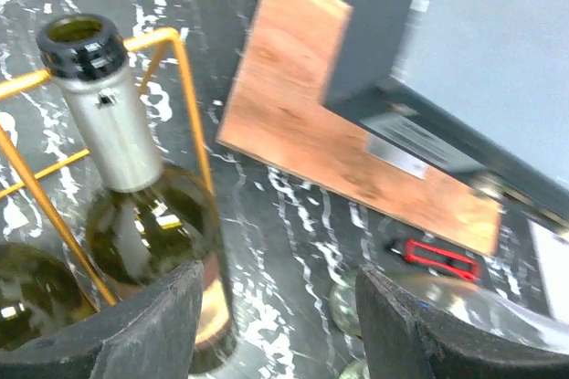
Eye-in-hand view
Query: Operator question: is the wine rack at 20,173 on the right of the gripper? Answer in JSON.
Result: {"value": false}
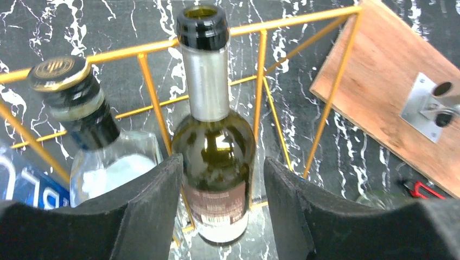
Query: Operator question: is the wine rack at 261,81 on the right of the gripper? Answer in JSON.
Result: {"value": true}
